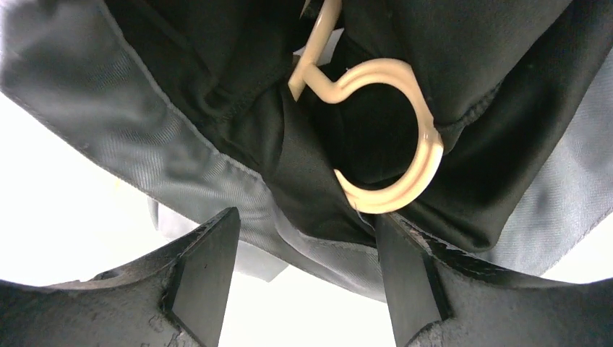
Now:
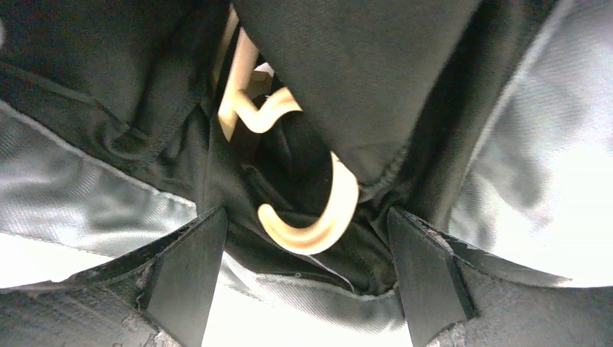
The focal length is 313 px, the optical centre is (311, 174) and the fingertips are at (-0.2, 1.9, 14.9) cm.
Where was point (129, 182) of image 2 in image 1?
[197, 137]
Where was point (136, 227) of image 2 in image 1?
[198, 183]
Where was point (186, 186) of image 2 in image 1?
[242, 150]
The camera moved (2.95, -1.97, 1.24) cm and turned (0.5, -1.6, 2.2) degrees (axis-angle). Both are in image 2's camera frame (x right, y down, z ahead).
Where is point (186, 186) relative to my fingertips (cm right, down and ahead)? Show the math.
In image 1: (242, 150)
Lens distortion: small
With the camera's turn undone = (242, 150) rotated by (-0.5, 1.6, -2.2) degrees = (250, 155)
Shift in x = 250 - 186 = 64 px
Pixels from centre = 250 - 311 = -61 px
Depth = (focal length * move right - pixels from centre * move ahead) / shift = (313 * 2.95 - (-61) * 1.24) / 64 = (923.35 - (-75.64)) / 64 = 998.99 / 64 = 15.6 cm
Right of the camera = (x - centre x) * depth / focal length = (186 - 311) * 15.6 / 313 = -6.2 cm
Down from the camera = (y - centre y) * depth / focal length = (186 - 174) * 15.6 / 313 = 0.6 cm
Offset = (right, down, depth) - fingertips = (-6.2, 0.6, 15.6) - (-0.2, 1.9, 14.9) = (-6.0, -1.3, 0.7) cm
Between the fingers? no
